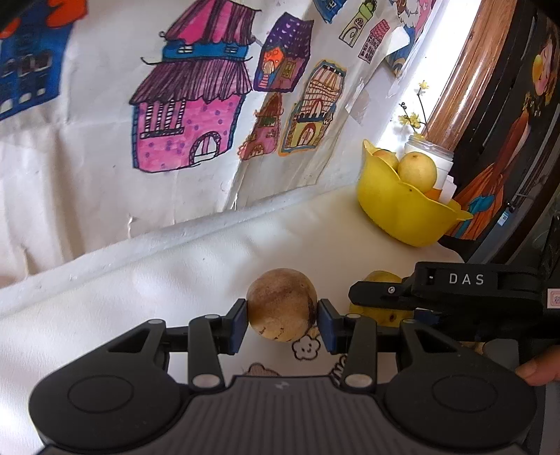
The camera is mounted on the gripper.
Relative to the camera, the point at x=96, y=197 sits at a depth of 110 millimeters.
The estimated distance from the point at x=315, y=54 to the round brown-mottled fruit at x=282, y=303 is 193 millimeters.
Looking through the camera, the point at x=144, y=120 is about 112 millimeters away.
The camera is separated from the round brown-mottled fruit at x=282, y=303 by 136 millimeters.
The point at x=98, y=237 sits 118 millimeters from the camera.
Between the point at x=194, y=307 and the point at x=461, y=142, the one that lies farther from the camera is the point at x=461, y=142.
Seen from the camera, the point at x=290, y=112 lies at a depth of 201 millimeters.
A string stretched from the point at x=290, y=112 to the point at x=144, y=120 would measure 128 millimeters.
